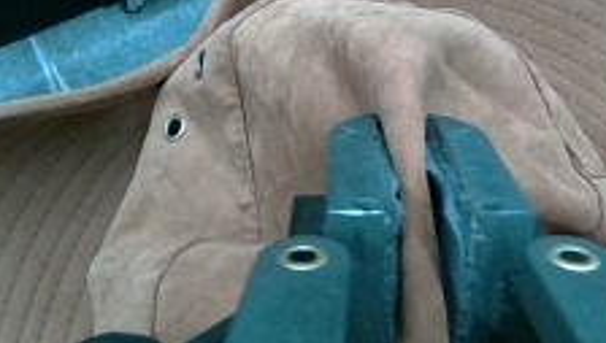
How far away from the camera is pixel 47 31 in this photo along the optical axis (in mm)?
1455

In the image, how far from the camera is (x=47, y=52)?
4.642ft

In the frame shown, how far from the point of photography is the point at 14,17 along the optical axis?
125.8cm

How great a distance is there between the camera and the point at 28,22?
1.287 m

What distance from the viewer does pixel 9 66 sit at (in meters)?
1.392

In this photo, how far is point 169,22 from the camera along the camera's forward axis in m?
1.475

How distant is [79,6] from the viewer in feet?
4.304

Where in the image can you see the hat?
(347,87)

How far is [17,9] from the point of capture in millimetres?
1247
